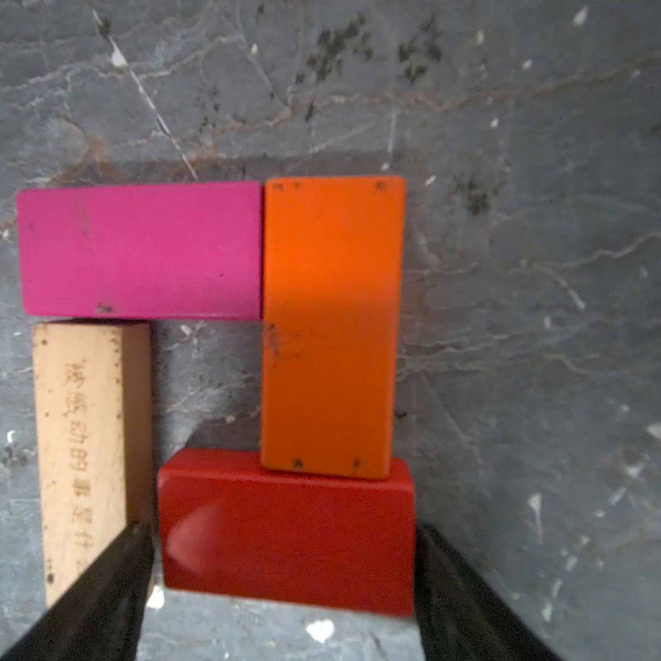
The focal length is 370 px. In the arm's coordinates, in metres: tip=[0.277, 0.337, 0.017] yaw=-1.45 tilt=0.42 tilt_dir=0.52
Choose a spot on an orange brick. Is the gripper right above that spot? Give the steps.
Orange brick: pixel (331, 324)
Where the gripper would land: (287, 541)
Error right in the image ≈ 0.011 m
Error up in the image ≈ 0.053 m
Image right, in the arm's axes = (cos(yaw), sin(yaw)) = (cos(-1.45), sin(-1.45)) = (0.121, -0.993)
Image up, in the arm's axes = (-sin(yaw), cos(yaw)) = (0.993, 0.121)
Move = error right × image right + error up × image up = 0.011 × (0.121, -0.993) + 0.053 × (0.993, 0.121) = (0.054, -0.005) m
Target = tip + move = (0.277, 0.337) + (0.054, -0.005) = (0.331, 0.332) m
Length of the move = √(0.054² + (-0.005)²) = 0.054 m
Lined up (within 0.02 m)? 0.054 ≥ 0.02, so no
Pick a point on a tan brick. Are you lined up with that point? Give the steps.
Tan brick: pixel (86, 445)
Where the gripper would land: (287, 541)
Error right in the image ≈ -0.050 m
Error up in the image ≈ 0.023 m
Image right, in the arm's axes = (cos(yaw), sin(yaw)) = (cos(-1.45), sin(-1.45)) = (0.121, -0.993)
Image up, in the arm's axes = (-sin(yaw), cos(yaw)) = (0.993, 0.121)
Move = error right × image right + error up × image up = -0.050 × (0.121, -0.993) + 0.023 × (0.993, 0.121) = (0.017, 0.052) m
Target = tip + move = (0.277, 0.337) + (0.017, 0.052) = (0.294, 0.389) m
Length of the move = √(0.017² + 0.052²) = 0.055 m
Lined up (within 0.02 m)? 0.055 ≥ 0.02, so no
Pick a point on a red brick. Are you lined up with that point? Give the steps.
Red brick: pixel (286, 531)
Where the gripper would land: (287, 541)
Error right in the image ≈ 0.001 m
Error up in the image ≈ 0.008 m
Image right, in the arm's axes = (cos(yaw), sin(yaw)) = (cos(-1.45), sin(-1.45)) = (0.121, -0.993)
Image up, in the arm's axes = (-sin(yaw), cos(yaw)) = (0.993, 0.121)
Move = error right × image right + error up × image up = 0.001 × (0.121, -0.993) + 0.008 × (0.993, 0.121) = (0.008, 0.000) m
Target = tip + move = (0.277, 0.337) + (0.008, 0.000) = (0.285, 0.337) m
Length of the move = √(0.008² + 0.000²) = 0.008 m
Lined up (within 0.02 m)? 0.008 < 0.02, so yes
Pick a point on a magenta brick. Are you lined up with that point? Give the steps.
Magenta brick: pixel (141, 251)
Where the gripper would land: (287, 541)
Error right in the image ≈ -0.032 m
Error up in the image ≈ 0.067 m
Image right, in the arm's axes = (cos(yaw), sin(yaw)) = (cos(-1.45), sin(-1.45)) = (0.121, -0.993)
Image up, in the arm's axes = (-sin(yaw), cos(yaw)) = (0.993, 0.121)
Move = error right × image right + error up × image up = -0.032 × (0.121, -0.993) + 0.067 × (0.993, 0.121) = (0.063, 0.040) m
Target = tip + move = (0.277, 0.337) + (0.063, 0.040) = (0.340, 0.377) m
Length of the move = √(0.063² + 0.040²) = 0.075 m
Lined up (within 0.02 m)? 0.075 ≥ 0.02, so no
